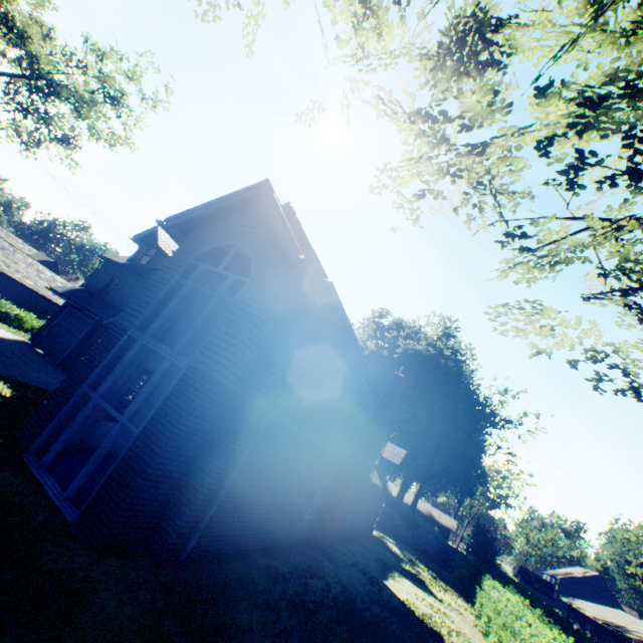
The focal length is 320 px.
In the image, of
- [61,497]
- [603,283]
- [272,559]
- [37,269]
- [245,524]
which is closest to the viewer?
[603,283]

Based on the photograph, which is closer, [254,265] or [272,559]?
[254,265]

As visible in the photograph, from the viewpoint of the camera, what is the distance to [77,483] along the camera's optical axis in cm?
656

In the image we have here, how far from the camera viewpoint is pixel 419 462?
6450 centimetres

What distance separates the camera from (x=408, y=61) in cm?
321

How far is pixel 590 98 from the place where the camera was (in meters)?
1.57

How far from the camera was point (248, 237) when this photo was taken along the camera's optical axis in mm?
9000

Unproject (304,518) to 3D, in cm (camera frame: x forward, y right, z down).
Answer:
(1262, -65, 775)

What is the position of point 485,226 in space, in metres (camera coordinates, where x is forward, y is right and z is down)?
(4.19, 2.14, -1.24)

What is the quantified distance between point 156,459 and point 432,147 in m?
6.90

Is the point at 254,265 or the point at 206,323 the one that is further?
the point at 206,323

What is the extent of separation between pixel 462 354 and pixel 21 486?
50391mm

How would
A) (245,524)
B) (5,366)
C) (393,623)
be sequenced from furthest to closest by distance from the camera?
(5,366) > (393,623) > (245,524)

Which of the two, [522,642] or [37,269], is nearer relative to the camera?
[522,642]

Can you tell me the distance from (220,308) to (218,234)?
3.63 meters

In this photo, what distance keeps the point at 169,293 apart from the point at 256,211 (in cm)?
346

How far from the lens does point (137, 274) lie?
20.5m

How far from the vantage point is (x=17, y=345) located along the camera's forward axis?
56.5ft

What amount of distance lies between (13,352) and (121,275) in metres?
7.33

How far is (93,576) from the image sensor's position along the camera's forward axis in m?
5.07

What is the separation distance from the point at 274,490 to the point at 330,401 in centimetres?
323

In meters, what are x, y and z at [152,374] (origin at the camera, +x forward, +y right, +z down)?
(12.38, -6.52, 2.03)

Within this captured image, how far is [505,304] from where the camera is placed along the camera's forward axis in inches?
185
